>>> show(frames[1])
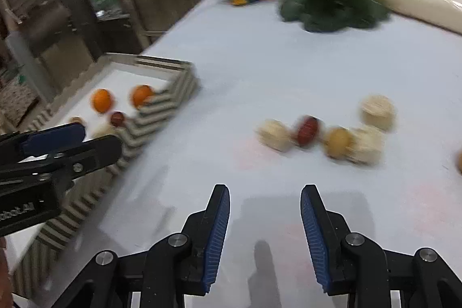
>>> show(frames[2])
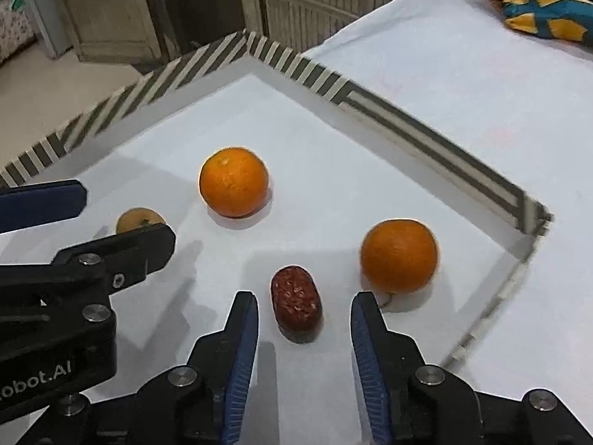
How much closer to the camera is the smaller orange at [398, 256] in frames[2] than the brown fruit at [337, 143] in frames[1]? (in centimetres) 4.3 centimetres
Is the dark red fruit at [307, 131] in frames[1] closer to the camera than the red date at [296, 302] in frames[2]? nope
